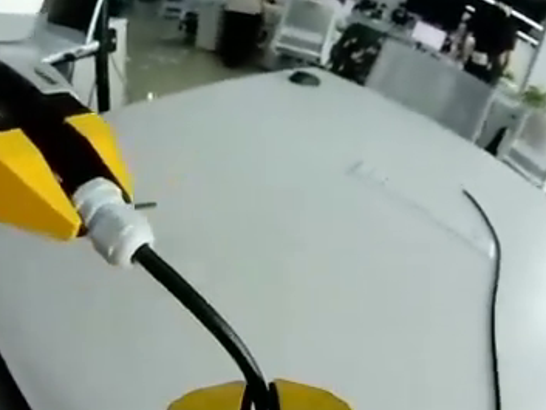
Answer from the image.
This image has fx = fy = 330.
does point (273, 172) exceed 100cm in distance from the camera
Return a boolean.
false
does point (33, 302) exceed 43cm in distance from the camera
Return a boolean.
false
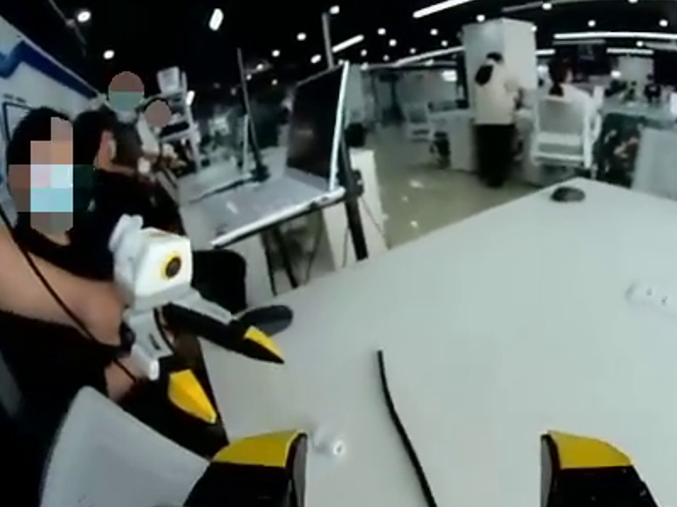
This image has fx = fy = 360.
does point (464, 446) exceed 10cm in distance from the camera
Return a boolean.
true
does point (628, 160) exceed 100cm in distance from the camera
Return a boolean.
true
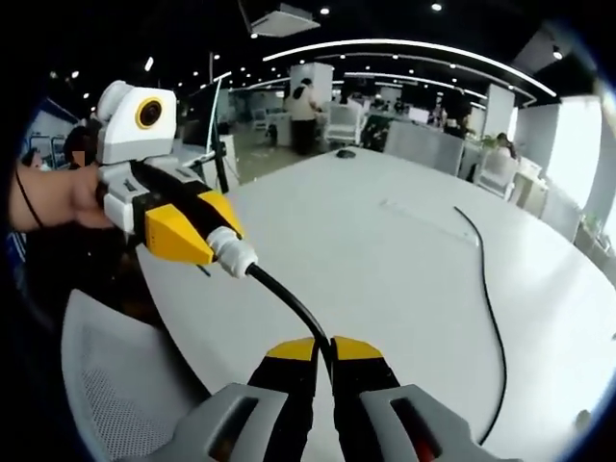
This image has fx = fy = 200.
does point (185, 134) exceed 130cm in distance from the camera
Return a boolean.
false
does point (254, 150) exceed 600cm in distance from the camera
Return a boolean.
false
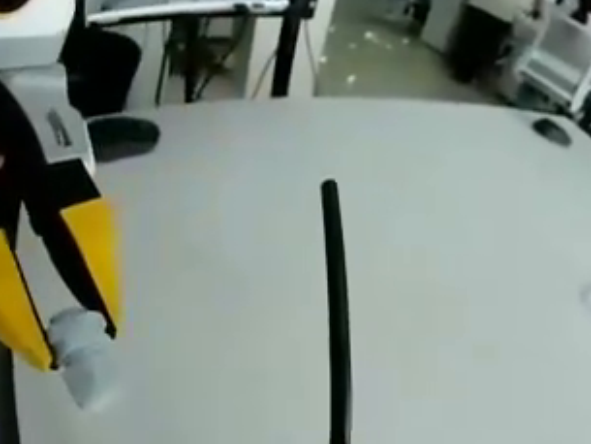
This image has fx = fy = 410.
does point (165, 322) exceed 20cm in distance from the camera
Return a boolean.
true
does point (475, 4) exceed 200cm in distance from the camera
Return a boolean.
true
